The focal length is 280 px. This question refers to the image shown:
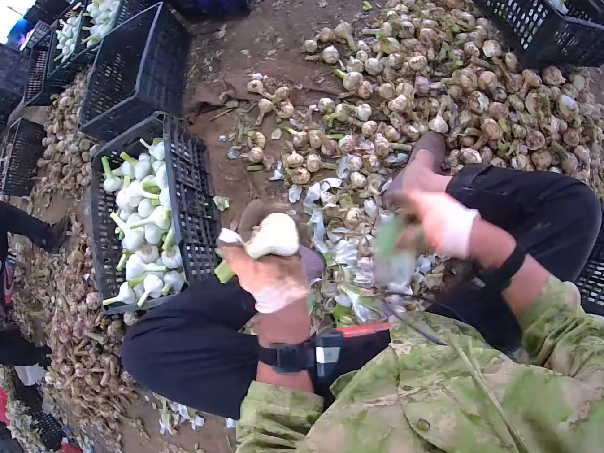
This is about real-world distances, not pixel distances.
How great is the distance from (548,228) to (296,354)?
432mm

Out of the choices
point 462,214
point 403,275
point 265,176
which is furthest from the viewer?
point 265,176

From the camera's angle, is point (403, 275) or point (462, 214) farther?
point (403, 275)

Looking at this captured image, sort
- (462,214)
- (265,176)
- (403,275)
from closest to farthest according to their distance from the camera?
(462,214) < (403,275) < (265,176)

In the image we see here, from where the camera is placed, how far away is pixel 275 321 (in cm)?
30.5

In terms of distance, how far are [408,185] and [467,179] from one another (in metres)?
0.151

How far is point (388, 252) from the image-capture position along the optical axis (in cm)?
38.5

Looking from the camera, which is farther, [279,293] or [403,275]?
[403,275]

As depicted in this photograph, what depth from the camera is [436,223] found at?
306mm

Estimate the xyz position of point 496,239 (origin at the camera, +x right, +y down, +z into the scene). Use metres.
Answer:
(0.230, 0.012, 0.267)

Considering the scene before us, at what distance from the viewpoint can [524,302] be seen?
23.8cm

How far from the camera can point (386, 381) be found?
25.6 centimetres

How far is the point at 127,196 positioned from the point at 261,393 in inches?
21.12

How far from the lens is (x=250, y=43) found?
801 millimetres

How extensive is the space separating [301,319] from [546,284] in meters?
0.314

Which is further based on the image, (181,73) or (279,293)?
(181,73)

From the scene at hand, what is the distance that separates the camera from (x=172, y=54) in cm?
75.0

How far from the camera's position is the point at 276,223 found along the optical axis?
331 mm

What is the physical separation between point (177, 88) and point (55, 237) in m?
0.880

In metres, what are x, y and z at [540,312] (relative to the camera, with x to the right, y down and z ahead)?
(0.288, 0.098, 0.224)

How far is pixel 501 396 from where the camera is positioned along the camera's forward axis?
5.66 inches

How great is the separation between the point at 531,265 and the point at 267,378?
358 mm

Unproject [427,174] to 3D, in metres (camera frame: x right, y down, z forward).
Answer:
(0.265, -0.113, 0.536)
